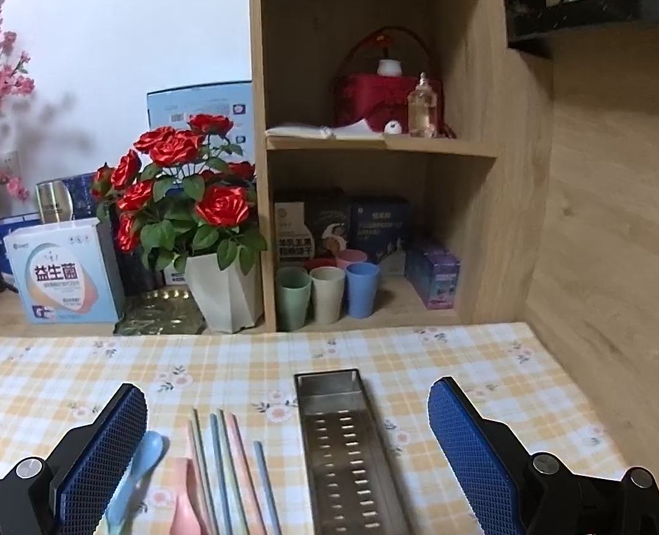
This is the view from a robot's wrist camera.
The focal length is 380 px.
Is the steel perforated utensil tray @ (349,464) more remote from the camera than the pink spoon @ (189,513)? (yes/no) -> yes
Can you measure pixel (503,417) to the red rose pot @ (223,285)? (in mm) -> approx. 530 mm
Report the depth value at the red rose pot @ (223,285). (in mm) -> approx. 679 mm
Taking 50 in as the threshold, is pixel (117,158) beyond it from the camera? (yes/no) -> no
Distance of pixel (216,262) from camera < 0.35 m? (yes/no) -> no
